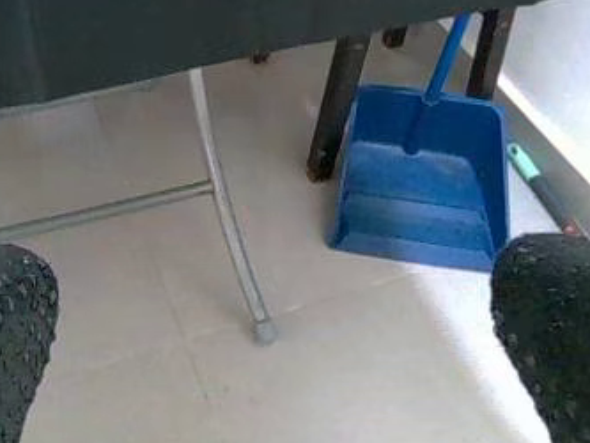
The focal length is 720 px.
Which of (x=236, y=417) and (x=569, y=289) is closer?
(x=569, y=289)

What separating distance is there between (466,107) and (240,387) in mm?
604

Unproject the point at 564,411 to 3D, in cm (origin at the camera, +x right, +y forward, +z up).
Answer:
(3.0, 8.5, -2.2)

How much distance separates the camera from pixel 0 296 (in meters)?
0.078

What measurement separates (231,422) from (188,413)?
0.168ft

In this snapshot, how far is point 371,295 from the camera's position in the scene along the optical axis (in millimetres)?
977

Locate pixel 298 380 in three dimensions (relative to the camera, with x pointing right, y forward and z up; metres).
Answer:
(0.003, 0.895, -0.193)

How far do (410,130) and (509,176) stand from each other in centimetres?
19.1

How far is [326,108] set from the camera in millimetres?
1119

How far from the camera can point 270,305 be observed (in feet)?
3.124

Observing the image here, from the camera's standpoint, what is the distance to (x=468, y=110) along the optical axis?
3.935ft

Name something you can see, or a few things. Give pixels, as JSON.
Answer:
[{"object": "blue dustpan", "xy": [415, 179]}]

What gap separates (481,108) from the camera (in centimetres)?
119.5

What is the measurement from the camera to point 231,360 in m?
0.897

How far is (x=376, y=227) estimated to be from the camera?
1.094 meters

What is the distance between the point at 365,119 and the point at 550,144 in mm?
305
